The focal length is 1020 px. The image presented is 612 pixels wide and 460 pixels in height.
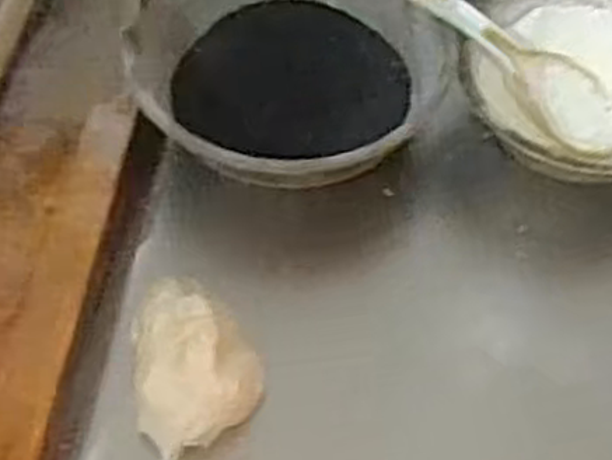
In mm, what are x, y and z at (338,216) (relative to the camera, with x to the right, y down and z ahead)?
(22, -9, 695)

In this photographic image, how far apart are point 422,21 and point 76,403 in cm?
31.5

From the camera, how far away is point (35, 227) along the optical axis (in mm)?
591

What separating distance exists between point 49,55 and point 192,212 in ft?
0.446

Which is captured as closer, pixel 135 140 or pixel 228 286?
pixel 135 140

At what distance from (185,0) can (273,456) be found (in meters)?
0.310

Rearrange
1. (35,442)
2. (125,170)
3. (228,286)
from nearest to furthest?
(35,442) → (125,170) → (228,286)

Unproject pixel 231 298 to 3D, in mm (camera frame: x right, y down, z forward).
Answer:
(-49, 45, 686)

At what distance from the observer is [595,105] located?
65.2cm

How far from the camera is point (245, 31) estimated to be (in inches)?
27.05

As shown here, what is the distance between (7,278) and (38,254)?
0.070 ft

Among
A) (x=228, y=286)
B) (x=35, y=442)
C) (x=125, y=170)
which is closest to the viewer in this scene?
(x=35, y=442)

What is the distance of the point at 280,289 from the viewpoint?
0.696 m

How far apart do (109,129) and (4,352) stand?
6.26 inches

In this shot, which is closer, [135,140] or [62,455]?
[62,455]

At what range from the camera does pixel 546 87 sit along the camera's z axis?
646 mm

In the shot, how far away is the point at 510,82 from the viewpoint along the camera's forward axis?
63.0 cm

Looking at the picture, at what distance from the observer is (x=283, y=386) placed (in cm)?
70.2

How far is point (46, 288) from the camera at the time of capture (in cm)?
56.4

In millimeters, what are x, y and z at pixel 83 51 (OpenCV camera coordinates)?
(-144, -116, 665)

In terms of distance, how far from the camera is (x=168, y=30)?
663 mm

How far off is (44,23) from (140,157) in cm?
13.0

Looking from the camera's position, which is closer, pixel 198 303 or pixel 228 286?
pixel 198 303
